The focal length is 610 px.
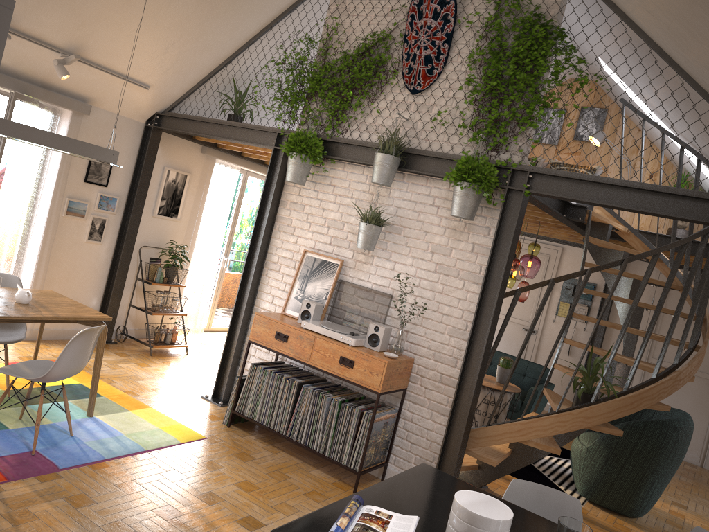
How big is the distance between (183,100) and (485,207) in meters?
3.51

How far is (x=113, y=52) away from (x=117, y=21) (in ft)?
1.24

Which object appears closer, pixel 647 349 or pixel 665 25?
pixel 665 25

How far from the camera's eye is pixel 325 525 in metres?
1.80

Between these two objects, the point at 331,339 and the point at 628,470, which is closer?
the point at 331,339

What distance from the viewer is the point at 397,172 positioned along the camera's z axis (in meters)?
4.96

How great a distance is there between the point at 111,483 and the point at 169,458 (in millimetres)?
547

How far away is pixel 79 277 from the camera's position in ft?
20.7

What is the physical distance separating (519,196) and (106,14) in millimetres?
3660

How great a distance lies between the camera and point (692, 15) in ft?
9.83

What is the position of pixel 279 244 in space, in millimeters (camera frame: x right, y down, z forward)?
(-674, 38, 5506)

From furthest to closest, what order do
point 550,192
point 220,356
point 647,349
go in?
1. point 647,349
2. point 220,356
3. point 550,192

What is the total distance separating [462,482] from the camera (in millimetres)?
2430

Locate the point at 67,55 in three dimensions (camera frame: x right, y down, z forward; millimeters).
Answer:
(-2474, -1593, 5288)

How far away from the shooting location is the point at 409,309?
15.6ft

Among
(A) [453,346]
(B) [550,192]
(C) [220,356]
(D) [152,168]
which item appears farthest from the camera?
(C) [220,356]

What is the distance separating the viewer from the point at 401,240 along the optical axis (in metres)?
4.87

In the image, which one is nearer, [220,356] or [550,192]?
[550,192]

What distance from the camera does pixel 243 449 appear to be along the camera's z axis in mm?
4594

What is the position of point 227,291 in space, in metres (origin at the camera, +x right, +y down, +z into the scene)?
(-1.76, 0.71, 8.50)

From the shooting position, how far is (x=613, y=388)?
14.1 feet

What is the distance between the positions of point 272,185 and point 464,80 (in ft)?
6.37

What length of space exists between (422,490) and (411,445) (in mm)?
2456
